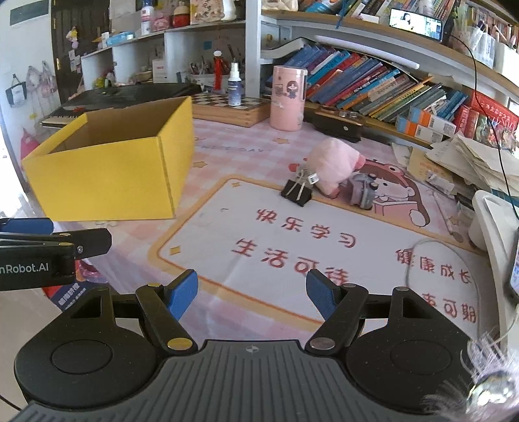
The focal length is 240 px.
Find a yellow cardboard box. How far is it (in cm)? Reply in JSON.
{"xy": [116, 163], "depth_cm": 25.3}
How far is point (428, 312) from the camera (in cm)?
6.3
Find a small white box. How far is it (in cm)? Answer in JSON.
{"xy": [159, 69], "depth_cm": 87.2}
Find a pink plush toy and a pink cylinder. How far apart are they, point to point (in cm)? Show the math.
Pink plush toy: at (334, 160), depth ≈ 32.7 cm
Pink cylinder: at (289, 81), depth ≈ 50.2 cm
Difference in the image plane ≈ 23.8 cm
Depth difference = 50.2 - 32.7 = 17.5 cm
Straight-line distance = √(difference in the image plane² + depth difference²) = √(23.8² + 17.5²) = 29.5 cm
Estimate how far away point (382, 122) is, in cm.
61.1
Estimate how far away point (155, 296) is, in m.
0.08
